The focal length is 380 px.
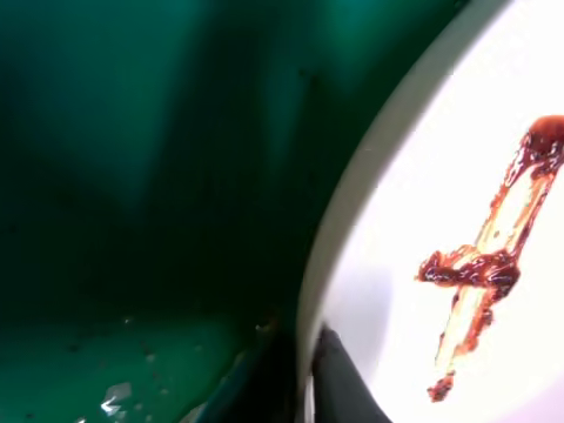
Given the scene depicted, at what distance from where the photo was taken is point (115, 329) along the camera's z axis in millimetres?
91

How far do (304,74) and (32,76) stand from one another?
4.7 cm

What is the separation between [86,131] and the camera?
0.228 feet

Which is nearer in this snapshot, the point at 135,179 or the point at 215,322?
the point at 135,179

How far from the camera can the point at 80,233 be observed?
78 mm

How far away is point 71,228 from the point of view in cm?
7.7

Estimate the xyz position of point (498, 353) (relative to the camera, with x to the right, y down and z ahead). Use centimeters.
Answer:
(8.2, 5.3, 13.8)

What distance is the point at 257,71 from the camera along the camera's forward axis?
74 mm

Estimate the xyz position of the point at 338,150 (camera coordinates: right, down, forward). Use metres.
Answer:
(0.013, -0.014, 0.087)

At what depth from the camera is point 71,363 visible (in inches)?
3.58

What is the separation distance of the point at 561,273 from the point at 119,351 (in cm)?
14.1

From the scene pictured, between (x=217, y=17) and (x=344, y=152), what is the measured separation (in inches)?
1.52

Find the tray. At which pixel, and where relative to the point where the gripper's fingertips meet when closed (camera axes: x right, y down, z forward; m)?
(93, 166), offset (-0.040, -0.042, -0.022)

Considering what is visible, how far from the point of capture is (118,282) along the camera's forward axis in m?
0.09

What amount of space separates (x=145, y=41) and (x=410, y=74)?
5.5 centimetres

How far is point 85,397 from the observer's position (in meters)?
0.10
